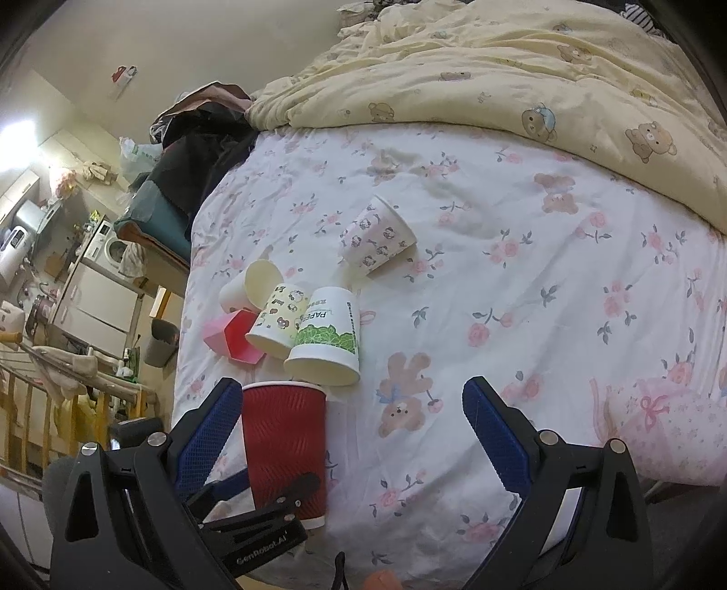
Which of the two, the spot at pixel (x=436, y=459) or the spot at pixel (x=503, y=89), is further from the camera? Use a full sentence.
In this photo, of the spot at pixel (x=436, y=459) and the spot at pixel (x=503, y=89), the more distant one is the spot at pixel (x=503, y=89).
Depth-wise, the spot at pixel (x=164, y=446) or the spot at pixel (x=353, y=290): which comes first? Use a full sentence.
Looking at the spot at pixel (x=164, y=446) and the spot at pixel (x=353, y=290), the camera sits closer to the spot at pixel (x=164, y=446).
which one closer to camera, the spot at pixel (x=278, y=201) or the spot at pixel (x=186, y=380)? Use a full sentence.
Depth-wise, of the spot at pixel (x=278, y=201) and the spot at pixel (x=186, y=380), the nearer is the spot at pixel (x=186, y=380).
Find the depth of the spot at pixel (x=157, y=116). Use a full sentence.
In camera coordinates, the spot at pixel (x=157, y=116) has a depth of 1.021 m.
